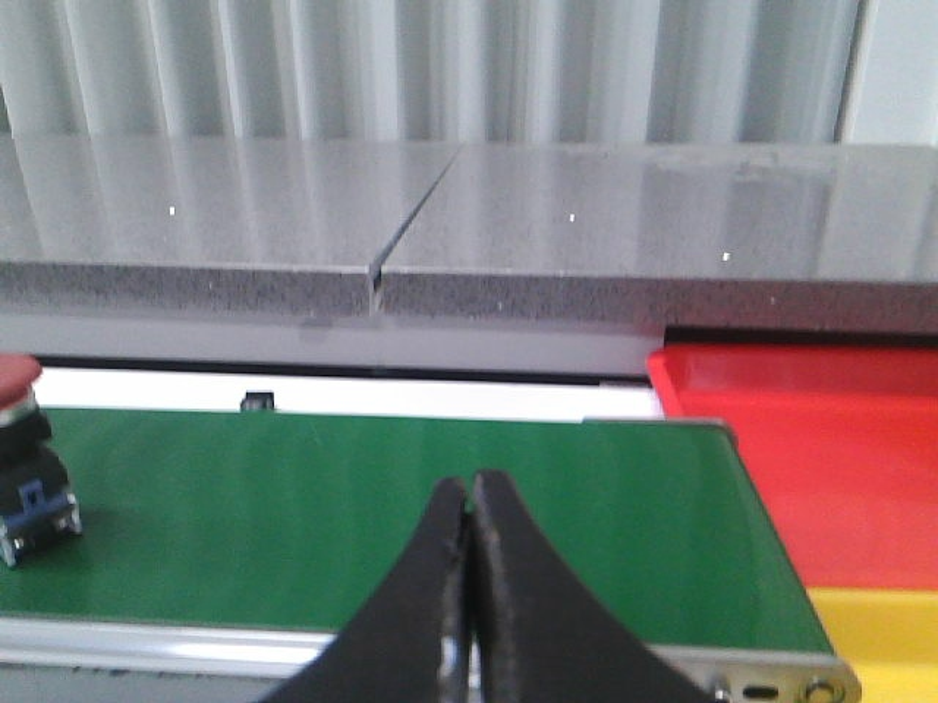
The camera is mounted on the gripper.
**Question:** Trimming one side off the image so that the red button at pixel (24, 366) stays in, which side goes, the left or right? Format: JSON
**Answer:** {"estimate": "right"}

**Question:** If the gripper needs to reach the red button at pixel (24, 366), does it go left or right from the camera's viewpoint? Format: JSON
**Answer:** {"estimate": "left"}

